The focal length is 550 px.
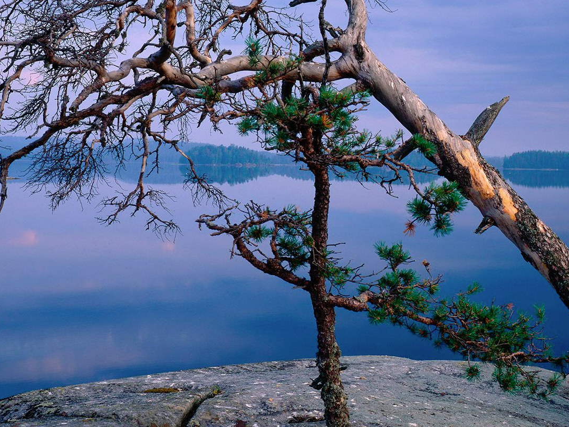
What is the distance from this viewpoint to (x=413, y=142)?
4408 millimetres

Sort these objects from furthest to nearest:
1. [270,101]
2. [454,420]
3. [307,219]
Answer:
[454,420] → [307,219] → [270,101]

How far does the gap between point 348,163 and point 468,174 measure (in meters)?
2.14

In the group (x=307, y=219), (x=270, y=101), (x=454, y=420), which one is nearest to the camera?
(x=270, y=101)

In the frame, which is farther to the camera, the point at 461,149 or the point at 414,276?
the point at 461,149

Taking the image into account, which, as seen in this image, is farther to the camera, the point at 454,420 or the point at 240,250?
the point at 454,420

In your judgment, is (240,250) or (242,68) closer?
(240,250)

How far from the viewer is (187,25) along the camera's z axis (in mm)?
6076

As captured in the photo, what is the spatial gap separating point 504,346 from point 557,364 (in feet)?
1.74

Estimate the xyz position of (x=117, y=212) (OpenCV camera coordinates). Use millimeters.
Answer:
(-1645, -11, 5505)

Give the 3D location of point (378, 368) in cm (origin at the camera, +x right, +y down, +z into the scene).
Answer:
(137, 224, 782)

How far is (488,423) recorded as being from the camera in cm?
563

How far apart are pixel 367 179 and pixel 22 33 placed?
4.00 meters

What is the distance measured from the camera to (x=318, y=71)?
5.89m

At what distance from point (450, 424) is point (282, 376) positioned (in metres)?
2.53

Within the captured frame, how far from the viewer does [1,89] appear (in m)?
5.54

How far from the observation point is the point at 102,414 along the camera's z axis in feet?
18.2

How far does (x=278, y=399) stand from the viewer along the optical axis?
5.83m

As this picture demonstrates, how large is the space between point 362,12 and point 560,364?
14.3 feet

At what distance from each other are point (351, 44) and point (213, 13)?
3002 millimetres

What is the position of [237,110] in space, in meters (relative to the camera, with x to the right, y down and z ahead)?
(-0.34, -0.75, 4.01)

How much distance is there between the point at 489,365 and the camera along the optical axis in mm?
8282

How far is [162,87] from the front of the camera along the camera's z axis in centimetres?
612
